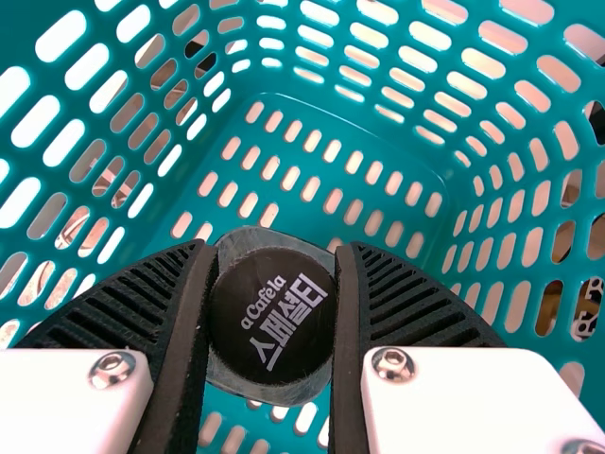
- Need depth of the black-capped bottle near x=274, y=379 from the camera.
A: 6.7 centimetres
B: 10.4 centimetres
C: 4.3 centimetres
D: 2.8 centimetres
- B
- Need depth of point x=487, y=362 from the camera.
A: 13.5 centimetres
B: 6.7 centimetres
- B
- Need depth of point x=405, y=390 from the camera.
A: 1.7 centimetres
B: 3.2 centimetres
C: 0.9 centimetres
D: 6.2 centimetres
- D
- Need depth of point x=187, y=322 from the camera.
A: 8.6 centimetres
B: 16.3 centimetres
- A
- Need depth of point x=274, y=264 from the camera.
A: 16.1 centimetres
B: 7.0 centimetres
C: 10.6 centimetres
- C
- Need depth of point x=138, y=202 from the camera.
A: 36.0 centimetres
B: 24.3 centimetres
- B
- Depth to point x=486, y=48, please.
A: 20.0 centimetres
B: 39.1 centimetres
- A
